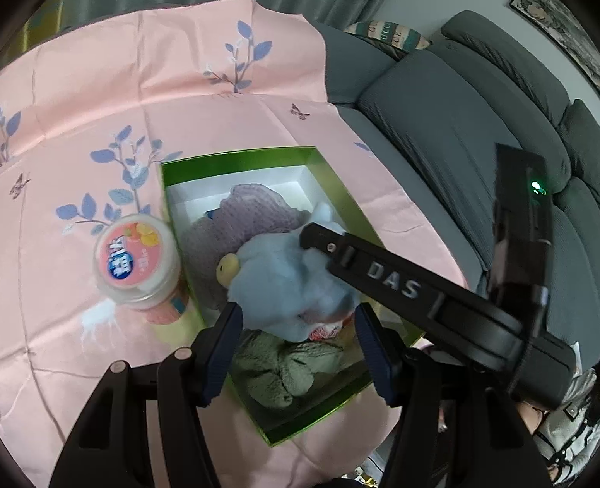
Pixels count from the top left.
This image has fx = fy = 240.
What's the camera's distance to the round lidded tub at pixel (134,261)? A rough figure will do. 12 cm
the open green box at pixel (335,179) or pixel (478,192) nearer to camera the open green box at pixel (335,179)
Pixel (216,156) or pixel (202,131), farther from camera? pixel (202,131)
Which is the more distant of pixel (496,288) and pixel (339,101)? pixel (339,101)
